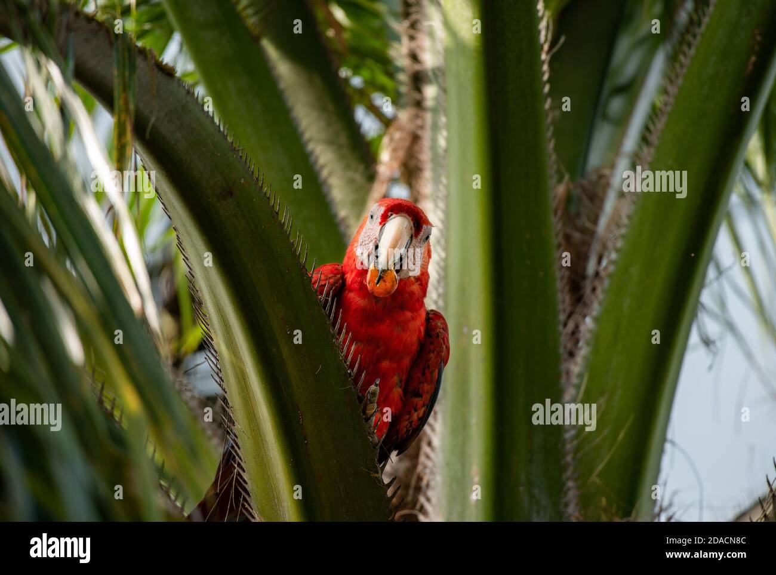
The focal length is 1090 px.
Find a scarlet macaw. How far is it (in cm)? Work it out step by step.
Position in the image: (375, 336)
Edges: (247, 517), (431, 224)
Span in pixels = sqrt((431 - 247)^2 + (517 - 224)^2) = 346 px
Actual span: about 45.0 cm
Distance from the camera = focal length * actual span / span in pixels = 1090 * 45.0 / 346 = 141.8 cm
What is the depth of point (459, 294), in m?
1.363
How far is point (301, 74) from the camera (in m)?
1.547
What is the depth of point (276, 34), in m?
1.558
